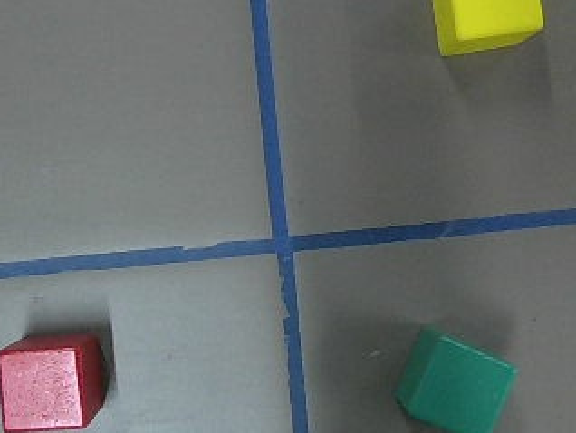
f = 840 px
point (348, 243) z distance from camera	20.8 inches
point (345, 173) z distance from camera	20.8 inches
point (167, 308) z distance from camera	20.7 inches
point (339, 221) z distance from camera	20.8 inches
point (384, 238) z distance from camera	20.9 inches
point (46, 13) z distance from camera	20.5 inches
